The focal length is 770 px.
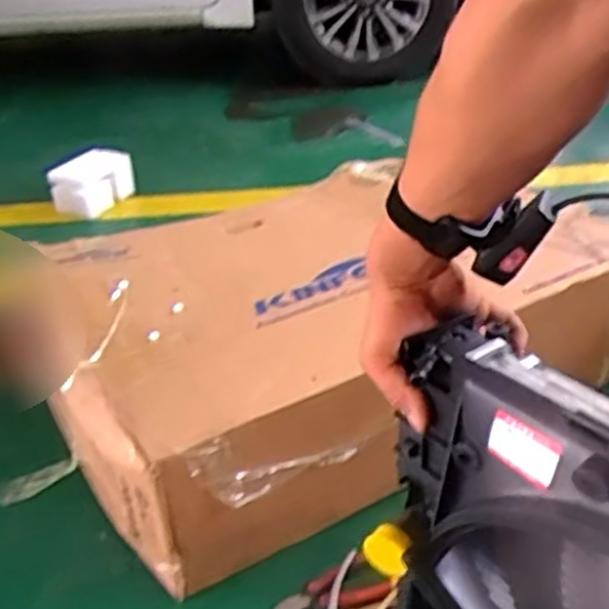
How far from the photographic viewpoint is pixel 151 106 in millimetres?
2406

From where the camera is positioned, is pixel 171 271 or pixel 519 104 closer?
pixel 519 104

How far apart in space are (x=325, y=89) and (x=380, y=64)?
0.199m

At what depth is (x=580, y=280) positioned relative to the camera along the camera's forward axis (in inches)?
43.41

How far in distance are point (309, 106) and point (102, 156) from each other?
0.832 meters

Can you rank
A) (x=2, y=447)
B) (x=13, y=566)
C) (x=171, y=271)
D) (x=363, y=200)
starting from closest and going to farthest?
(x=13, y=566) → (x=2, y=447) → (x=171, y=271) → (x=363, y=200)

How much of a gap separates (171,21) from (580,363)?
74.92 inches

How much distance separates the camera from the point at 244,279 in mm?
1253

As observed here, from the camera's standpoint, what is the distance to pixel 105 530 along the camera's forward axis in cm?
98.3

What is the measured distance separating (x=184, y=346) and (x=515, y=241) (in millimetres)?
651

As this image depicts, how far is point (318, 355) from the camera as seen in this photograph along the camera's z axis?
0.993 meters

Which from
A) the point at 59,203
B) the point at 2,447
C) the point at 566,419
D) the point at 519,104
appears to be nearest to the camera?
the point at 519,104

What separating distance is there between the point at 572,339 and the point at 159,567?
0.631 meters

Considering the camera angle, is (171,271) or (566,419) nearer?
(566,419)

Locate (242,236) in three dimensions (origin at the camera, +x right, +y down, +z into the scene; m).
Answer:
(-0.113, -0.124, 1.423)

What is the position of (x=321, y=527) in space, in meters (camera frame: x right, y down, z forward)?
(0.021, 0.278, 0.954)

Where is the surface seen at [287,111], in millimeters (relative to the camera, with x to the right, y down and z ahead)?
(-51, -590, 2402)

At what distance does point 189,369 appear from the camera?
3.342 ft

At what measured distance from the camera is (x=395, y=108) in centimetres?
254.7

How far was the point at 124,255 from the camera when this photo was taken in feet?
4.362

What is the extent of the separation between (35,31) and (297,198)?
1.405 meters

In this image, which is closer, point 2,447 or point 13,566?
point 13,566

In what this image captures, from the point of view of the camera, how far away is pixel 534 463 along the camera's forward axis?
18.36 inches
